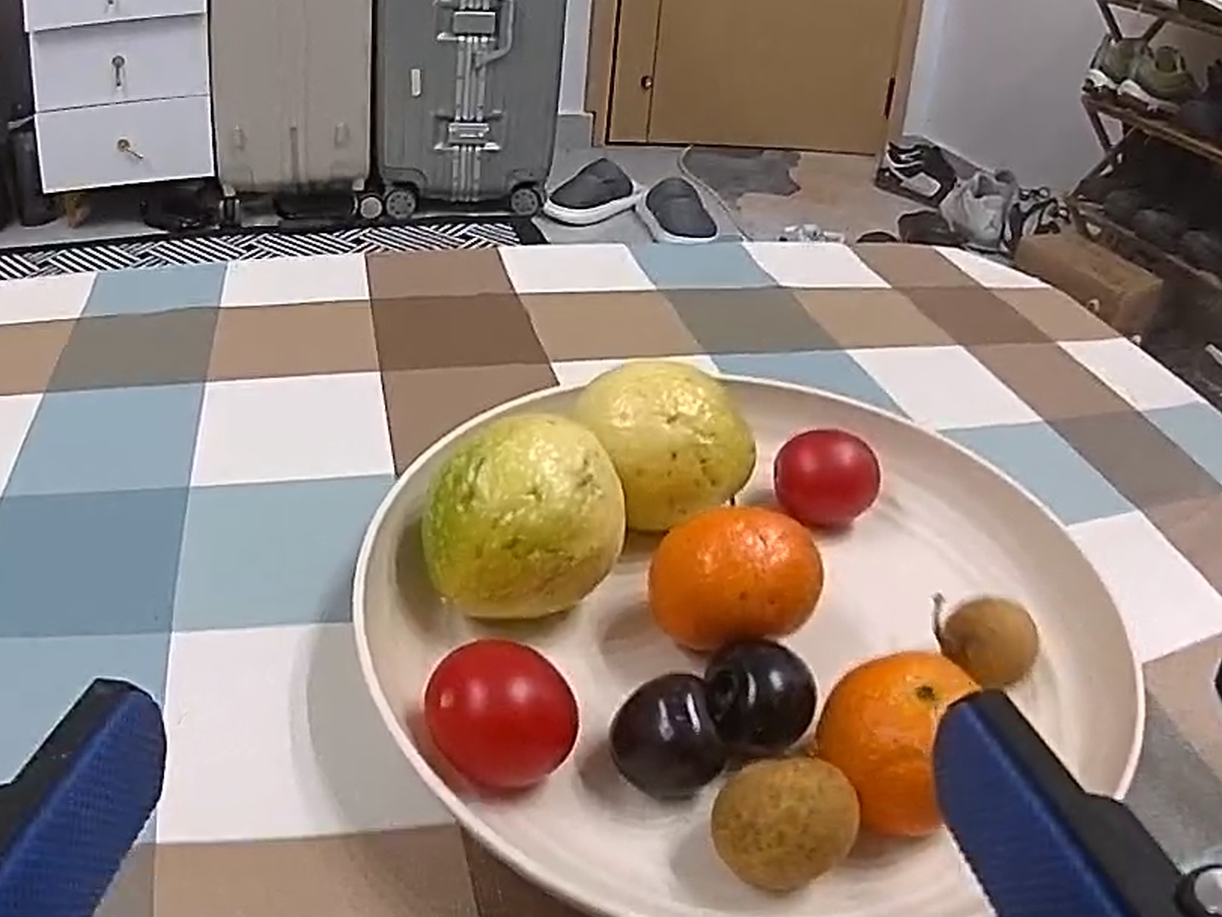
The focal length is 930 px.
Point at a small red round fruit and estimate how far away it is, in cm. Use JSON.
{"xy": [828, 473], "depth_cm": 26.1}
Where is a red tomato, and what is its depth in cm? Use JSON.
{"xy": [501, 717], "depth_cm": 17.3}
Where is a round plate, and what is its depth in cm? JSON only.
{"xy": [953, 527], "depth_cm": 26.6}
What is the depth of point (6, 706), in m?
0.192
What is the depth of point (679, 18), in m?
2.137
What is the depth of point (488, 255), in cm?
44.4
